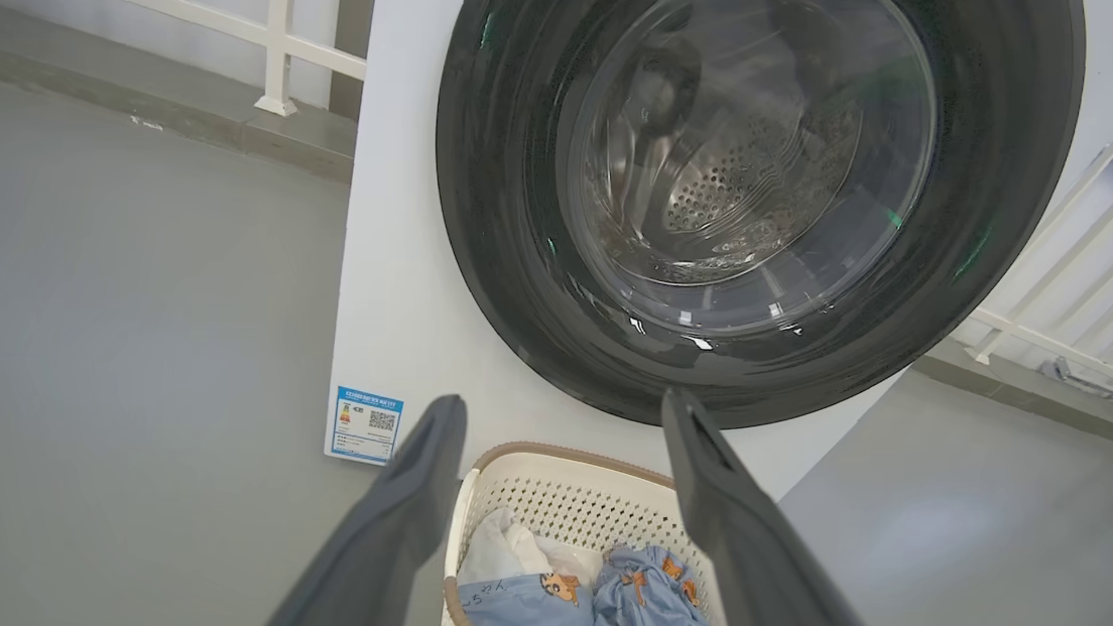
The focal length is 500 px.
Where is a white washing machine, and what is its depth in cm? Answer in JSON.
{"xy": [707, 167], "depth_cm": 43.8}
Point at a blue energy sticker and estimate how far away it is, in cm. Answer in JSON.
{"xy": [366, 414], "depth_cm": 51.6}
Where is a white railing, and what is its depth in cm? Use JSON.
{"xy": [285, 46], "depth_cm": 102.0}
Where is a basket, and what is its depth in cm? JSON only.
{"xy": [595, 502], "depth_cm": 57.1}
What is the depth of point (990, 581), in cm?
84.0
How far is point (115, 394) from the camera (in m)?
0.53
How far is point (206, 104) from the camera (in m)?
1.04
